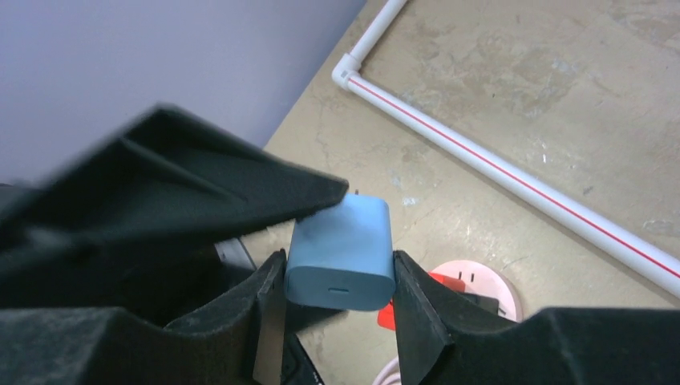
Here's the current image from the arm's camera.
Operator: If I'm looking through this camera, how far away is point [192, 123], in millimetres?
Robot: 135 mm
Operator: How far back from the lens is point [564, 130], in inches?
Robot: 14.3 in
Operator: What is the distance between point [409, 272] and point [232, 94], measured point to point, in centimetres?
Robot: 57.8 cm
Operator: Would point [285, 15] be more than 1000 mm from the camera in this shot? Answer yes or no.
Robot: No
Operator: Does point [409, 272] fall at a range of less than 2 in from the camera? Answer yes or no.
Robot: No
